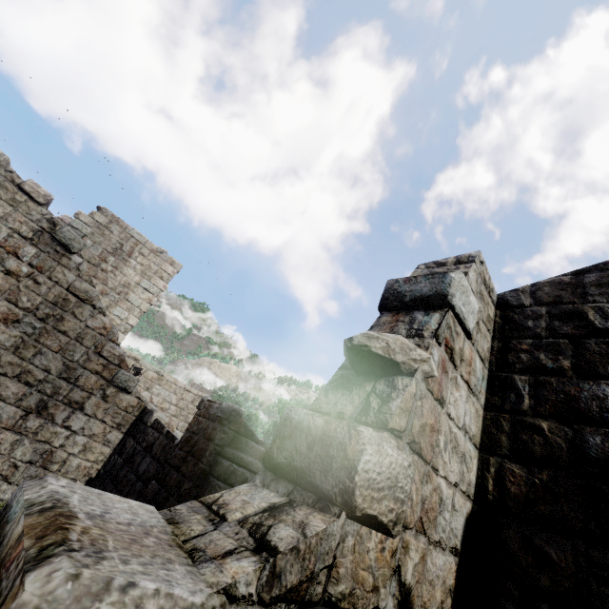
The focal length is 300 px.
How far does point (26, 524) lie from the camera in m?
1.00

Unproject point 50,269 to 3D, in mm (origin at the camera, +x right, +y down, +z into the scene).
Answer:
(-6721, -921, 8070)

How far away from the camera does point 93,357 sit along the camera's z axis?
8.56m

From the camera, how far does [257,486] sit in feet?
6.53

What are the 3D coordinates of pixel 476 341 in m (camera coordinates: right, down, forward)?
(1.94, 0.41, 3.44)

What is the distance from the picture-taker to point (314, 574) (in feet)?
4.68

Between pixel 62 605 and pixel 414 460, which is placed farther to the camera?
pixel 414 460

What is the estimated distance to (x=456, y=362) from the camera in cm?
295

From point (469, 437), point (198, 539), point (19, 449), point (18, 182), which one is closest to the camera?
point (198, 539)

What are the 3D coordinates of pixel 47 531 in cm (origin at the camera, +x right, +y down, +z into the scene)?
(-82, 72, 97)

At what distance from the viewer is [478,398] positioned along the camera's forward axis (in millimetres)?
3316

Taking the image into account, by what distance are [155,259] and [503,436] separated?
1495cm

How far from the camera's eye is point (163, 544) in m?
1.25

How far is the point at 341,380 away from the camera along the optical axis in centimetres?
264

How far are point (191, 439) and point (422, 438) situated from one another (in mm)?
5048

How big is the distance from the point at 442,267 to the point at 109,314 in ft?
44.5

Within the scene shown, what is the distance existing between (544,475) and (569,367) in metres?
1.14

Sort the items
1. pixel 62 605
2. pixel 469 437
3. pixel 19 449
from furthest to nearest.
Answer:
pixel 19 449, pixel 469 437, pixel 62 605

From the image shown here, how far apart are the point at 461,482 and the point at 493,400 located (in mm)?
1075

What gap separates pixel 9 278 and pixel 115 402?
415 cm

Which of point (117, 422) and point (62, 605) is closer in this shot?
point (62, 605)

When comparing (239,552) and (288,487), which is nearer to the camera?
(239,552)

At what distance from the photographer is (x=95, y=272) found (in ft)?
42.4
